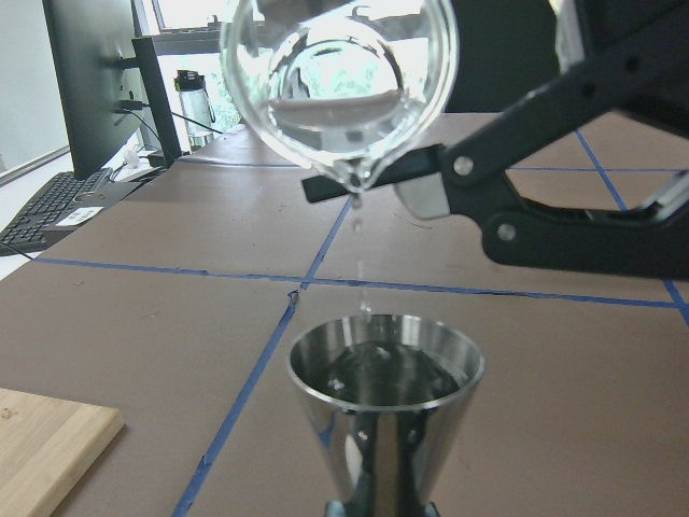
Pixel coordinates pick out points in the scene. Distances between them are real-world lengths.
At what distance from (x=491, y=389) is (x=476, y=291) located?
0.151 m

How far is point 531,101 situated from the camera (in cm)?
15.1

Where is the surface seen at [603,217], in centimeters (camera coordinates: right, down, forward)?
(8.4, -1.4, 16.2)

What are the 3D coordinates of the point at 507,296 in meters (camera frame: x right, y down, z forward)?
(0.175, 0.038, 0.540)

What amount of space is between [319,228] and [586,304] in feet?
1.186

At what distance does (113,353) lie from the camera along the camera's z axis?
0.500m

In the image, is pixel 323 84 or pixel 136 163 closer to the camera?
pixel 323 84

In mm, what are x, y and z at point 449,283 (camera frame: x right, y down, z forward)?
(119, 26, 569)

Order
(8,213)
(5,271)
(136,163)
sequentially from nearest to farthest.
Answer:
(5,271)
(8,213)
(136,163)

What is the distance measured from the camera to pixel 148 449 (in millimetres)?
392

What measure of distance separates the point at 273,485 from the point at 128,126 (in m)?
0.934

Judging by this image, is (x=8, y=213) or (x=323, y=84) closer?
(x=323, y=84)

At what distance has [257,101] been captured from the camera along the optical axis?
0.134 metres

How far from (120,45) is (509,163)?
1080mm

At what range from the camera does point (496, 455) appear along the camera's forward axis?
1.200 feet

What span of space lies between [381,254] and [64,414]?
1.263 ft

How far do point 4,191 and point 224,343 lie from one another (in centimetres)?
108.9

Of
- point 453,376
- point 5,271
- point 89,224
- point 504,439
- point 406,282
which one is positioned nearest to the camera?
point 453,376

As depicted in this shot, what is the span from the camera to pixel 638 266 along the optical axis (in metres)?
0.158

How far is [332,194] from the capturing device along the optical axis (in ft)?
0.597

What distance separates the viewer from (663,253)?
0.506 feet

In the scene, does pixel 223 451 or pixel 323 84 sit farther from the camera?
pixel 223 451

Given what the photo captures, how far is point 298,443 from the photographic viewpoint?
38.8 centimetres
